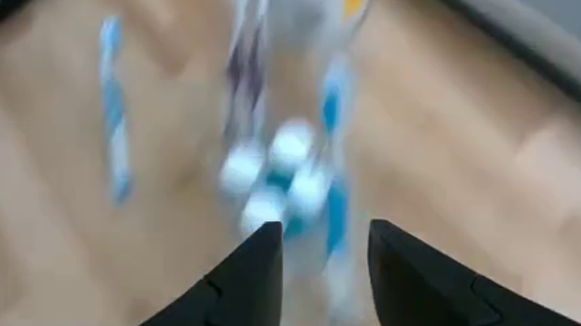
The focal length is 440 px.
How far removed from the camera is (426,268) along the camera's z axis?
80 mm

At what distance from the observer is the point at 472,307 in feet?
0.215

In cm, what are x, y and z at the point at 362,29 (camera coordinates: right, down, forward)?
(6.2, -11.5, 38.3)

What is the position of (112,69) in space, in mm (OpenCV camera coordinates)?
(-168, -88, 419)

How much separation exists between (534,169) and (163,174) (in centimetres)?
28.4

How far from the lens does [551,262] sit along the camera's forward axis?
0.950ft

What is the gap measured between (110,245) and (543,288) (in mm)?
317

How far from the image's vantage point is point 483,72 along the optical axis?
0.347m

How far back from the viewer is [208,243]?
340mm

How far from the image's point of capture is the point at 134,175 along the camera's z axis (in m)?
0.373

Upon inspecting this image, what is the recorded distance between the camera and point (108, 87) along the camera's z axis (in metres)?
0.411

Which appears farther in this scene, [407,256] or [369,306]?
[369,306]

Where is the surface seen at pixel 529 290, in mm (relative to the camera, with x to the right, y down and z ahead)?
(157, 83, 286)

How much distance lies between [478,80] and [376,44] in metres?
0.088

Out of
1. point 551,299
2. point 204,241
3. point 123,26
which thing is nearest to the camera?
point 551,299

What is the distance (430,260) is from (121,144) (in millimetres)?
349

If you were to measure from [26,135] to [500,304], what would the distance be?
0.445m

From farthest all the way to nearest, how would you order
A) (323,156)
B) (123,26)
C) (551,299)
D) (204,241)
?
(123,26)
(204,241)
(551,299)
(323,156)

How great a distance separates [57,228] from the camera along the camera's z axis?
1.210ft

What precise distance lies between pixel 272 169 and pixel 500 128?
7.35 inches

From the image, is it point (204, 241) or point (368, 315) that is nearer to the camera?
point (368, 315)

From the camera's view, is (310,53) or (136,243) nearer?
(136,243)

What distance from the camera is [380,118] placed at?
1.149 feet
